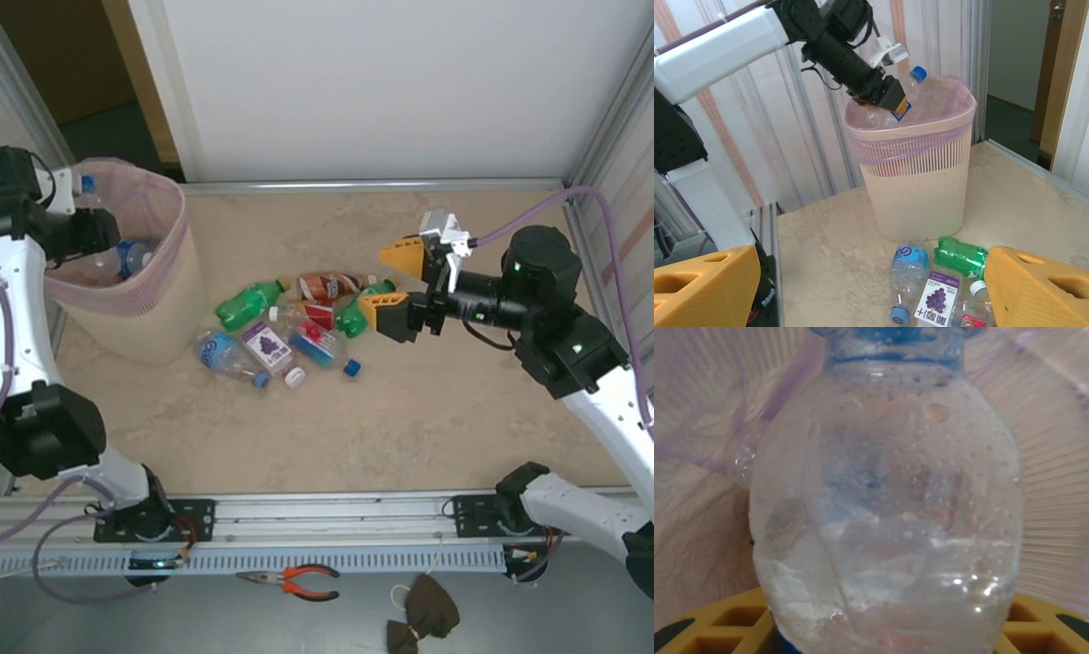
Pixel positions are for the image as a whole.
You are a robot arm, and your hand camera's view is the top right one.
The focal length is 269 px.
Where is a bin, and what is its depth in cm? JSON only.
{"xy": [915, 190], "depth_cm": 50.1}
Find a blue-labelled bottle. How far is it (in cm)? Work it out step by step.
Pixel: (907, 269)
Endpoints: (890, 283), (923, 287)
Span in pixels = √((923 − 890)² + (287 − 283)²) = 33 px
Physical span ≈ 6.1 cm
Distance = focal length × physical span ÷ span in pixels = 269 × 6.1 ÷ 33 = 49.7 cm
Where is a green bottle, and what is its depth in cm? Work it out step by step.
Pixel: (960, 253)
Endpoints: (956, 270), (966, 243)
Span in pixels = √((966 − 956)² + (270 − 243)²) = 29 px
Physical span ≈ 5.4 cm
Distance = focal length × physical span ÷ span in pixels = 269 × 5.4 ÷ 29 = 50.1 cm
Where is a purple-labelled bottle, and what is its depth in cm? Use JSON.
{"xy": [936, 300], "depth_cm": 45.1}
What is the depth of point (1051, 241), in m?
0.550
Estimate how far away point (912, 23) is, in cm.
72.6
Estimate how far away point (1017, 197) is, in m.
0.672
